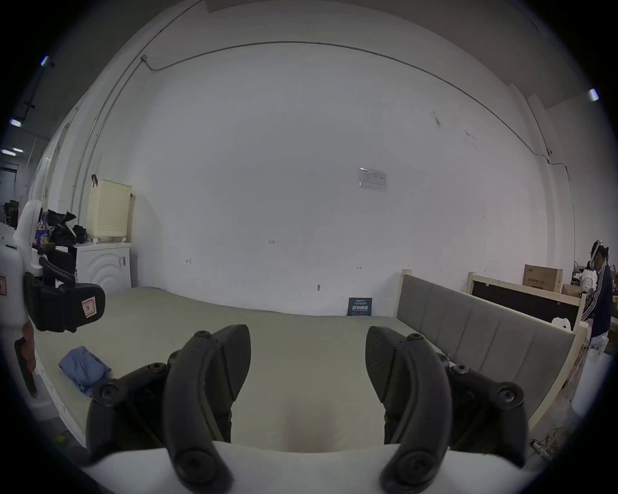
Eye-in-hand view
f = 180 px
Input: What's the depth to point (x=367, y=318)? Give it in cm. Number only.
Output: 116.5
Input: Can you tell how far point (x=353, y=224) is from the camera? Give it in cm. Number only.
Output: 121.6
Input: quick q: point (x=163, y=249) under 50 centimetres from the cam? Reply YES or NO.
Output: NO
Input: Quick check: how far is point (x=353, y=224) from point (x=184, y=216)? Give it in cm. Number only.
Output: 124.5
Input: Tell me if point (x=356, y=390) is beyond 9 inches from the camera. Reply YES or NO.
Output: YES
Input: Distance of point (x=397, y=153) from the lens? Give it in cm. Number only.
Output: 121.2
